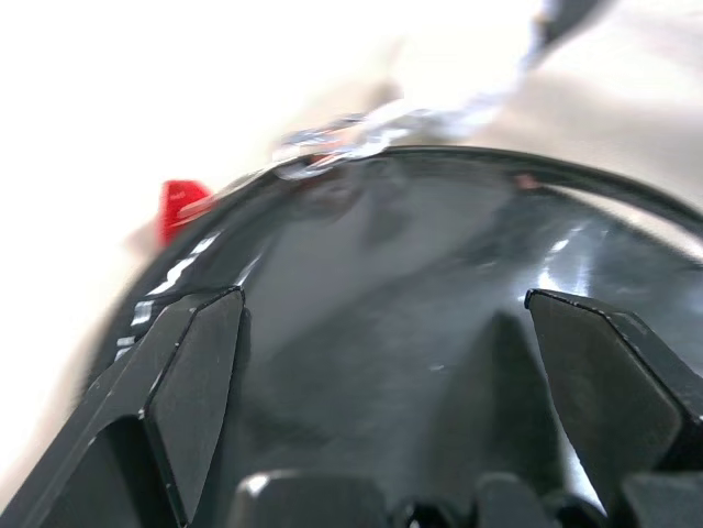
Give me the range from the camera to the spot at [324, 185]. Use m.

0.137 meters

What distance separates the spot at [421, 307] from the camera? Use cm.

11.3 centimeters

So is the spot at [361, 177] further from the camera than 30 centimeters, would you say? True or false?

False

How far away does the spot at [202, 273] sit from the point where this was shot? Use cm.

11.6 centimeters

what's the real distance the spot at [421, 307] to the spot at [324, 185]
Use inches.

2.0 inches

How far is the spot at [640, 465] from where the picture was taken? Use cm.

6.4 centimeters

